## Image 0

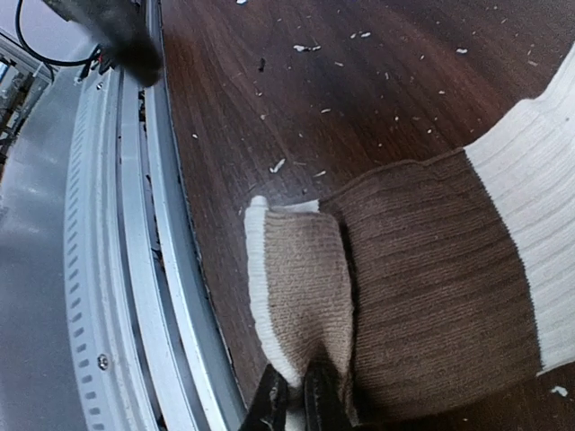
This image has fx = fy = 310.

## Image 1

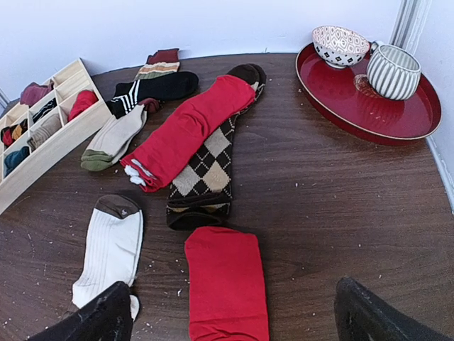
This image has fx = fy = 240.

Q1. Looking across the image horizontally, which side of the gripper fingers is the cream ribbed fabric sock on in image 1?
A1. Left.

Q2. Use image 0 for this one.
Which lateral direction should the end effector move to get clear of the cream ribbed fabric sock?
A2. Left.

